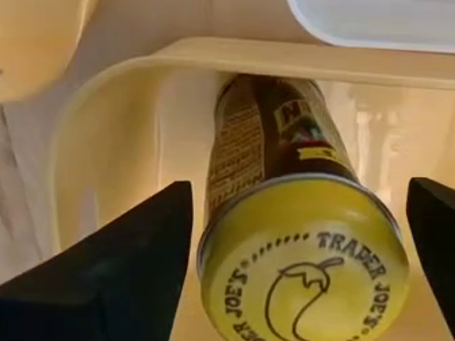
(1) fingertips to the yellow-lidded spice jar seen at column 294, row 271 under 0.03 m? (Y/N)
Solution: Y
